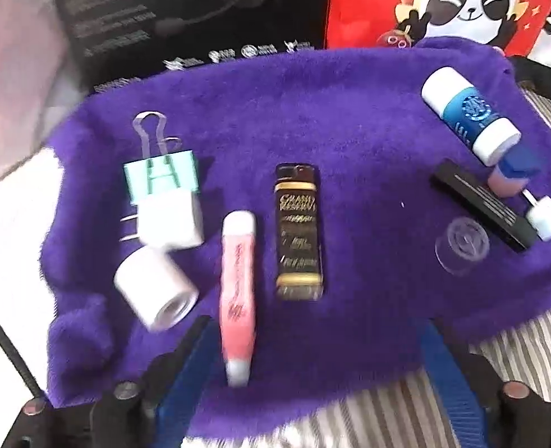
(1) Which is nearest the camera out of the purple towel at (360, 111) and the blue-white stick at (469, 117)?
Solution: The blue-white stick.
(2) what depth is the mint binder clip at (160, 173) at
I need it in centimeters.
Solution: Roughly 19.7 centimeters.
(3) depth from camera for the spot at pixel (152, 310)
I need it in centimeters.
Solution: Roughly 14.8 centimeters.
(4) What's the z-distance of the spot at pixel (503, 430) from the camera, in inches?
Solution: Roughly 2.1 inches.
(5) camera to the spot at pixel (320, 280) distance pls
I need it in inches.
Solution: Roughly 6.6 inches.
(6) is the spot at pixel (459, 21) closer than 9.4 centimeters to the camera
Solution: No.
